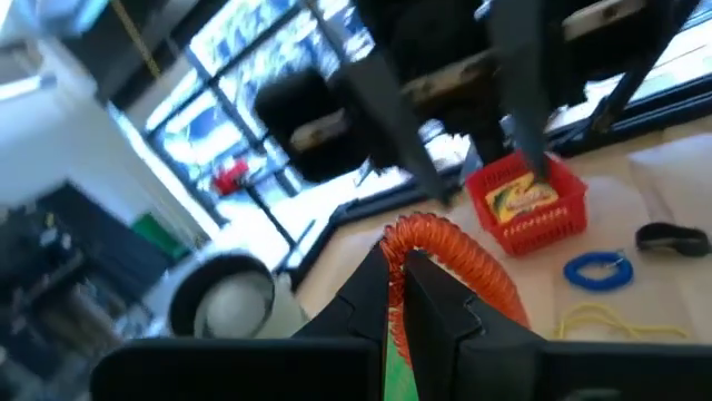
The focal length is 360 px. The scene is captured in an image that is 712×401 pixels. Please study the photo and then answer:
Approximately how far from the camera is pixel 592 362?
3.5 cm

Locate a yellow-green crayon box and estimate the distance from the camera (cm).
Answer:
(521, 198), 46.8 cm

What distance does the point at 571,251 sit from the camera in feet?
1.259

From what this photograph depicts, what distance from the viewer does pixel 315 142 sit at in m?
0.193

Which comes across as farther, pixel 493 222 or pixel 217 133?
pixel 217 133

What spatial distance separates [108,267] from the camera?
2953mm

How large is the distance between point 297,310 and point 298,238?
286.6cm

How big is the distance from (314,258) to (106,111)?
4.236 metres

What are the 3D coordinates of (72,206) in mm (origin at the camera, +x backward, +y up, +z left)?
(-3529, -27, 2838)

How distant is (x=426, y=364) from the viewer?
7.6 centimetres

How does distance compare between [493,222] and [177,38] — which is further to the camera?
[177,38]

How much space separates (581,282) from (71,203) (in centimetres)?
443.8

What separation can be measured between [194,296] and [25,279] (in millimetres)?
3050

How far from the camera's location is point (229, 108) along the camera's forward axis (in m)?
3.688

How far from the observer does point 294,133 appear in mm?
191

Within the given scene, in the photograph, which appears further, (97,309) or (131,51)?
(131,51)

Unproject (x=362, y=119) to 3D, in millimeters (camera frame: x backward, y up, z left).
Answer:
(-169, 39, -1)

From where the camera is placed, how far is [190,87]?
142.96 inches
